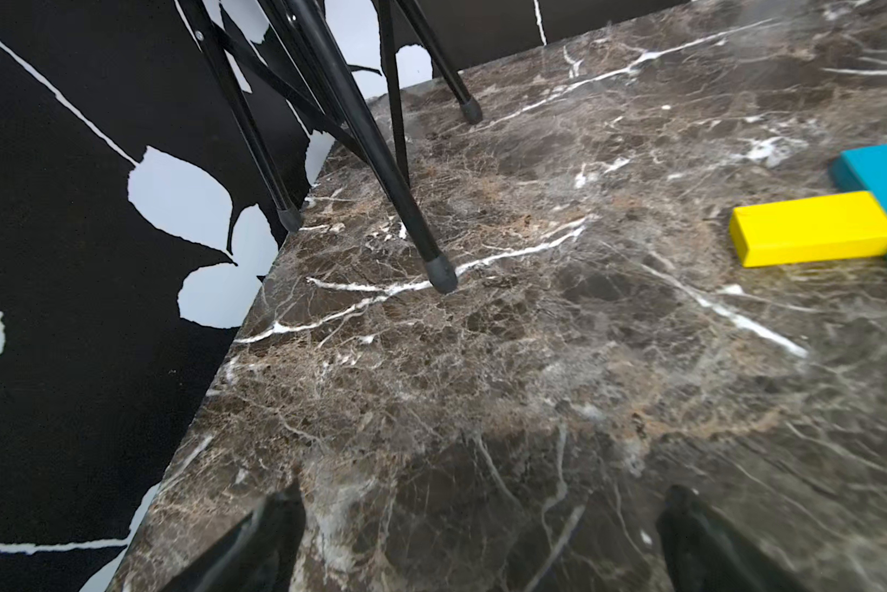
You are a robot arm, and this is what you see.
**Question:** Shift the hand to face the building blocks at (813, 233): how much over and up or down (inches)?
**Answer:** 6.7 inches right, then 1.2 inches up

**Question:** With 2 inches more along my pointing direction, would I still be short of the building blocks at (813, 233)?
**Answer:** yes

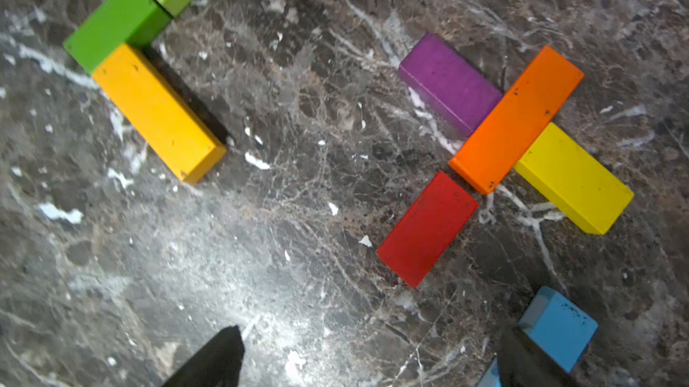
**Question:** Shift the hand to face the yellow block at (574, 176): how much over and up or down (inches)?
**Answer:** 4.7 inches right, then 0.6 inches up

**Question:** With 3 inches more along my pointing direction, would I still be short of the dark green block at (117, 20)?
**Answer:** yes

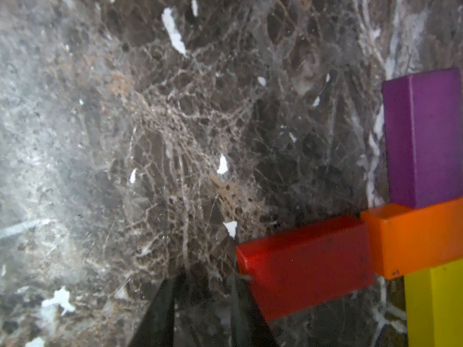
**Question:** Shift the hand to face the long orange bar at (444, 229): how much over and up or down (inches)?
**Answer:** 4.8 inches right, then 0.4 inches up

**Question:** With 0.4 inches more along my pointing direction, would I still be short of the long orange bar at (444, 229)?
**Answer:** yes

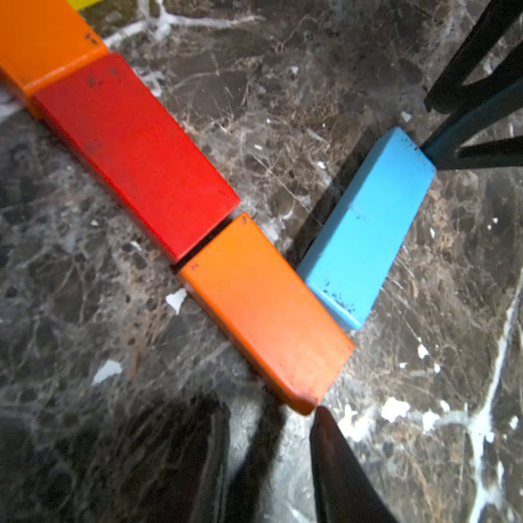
**Question:** Shift the hand to face the bottom orange block at (260, 307): how much over and up or down (inches)?
**Answer:** 0.1 inches left, then 1.2 inches up

